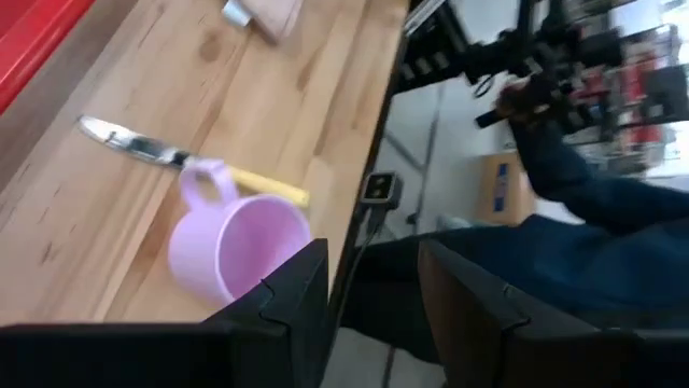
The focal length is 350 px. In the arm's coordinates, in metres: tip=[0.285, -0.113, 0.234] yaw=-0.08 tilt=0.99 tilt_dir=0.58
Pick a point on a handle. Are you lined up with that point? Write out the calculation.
Handle: pixel (216, 172)
Spot straight below the gripper: (116, 262)
Error right in the picture ≈ 0.031 m
Error up in the picture ≈ 0.062 m
Picture right, in the arm's axes = (cos(yaw), sin(yaw)) = (cos(-0.08), sin(-0.08)) = (0.997, -0.080)
Picture up, in the arm's axes = (-sin(yaw), cos(yaw)) = (0.080, 0.997)
Move = error right × picture right + error up × picture up = 0.031 × (0.997, -0.080) + 0.062 × (0.080, 0.997) = (0.036, 0.059) m
Target = tip + move = (0.285, -0.113) + (0.036, 0.059) = (0.321, -0.054) m
Distance to move = √(0.036² + 0.059²) = 0.069 m
Lined up (within 0.02 m)? 0.069 ≥ 0.02, so no
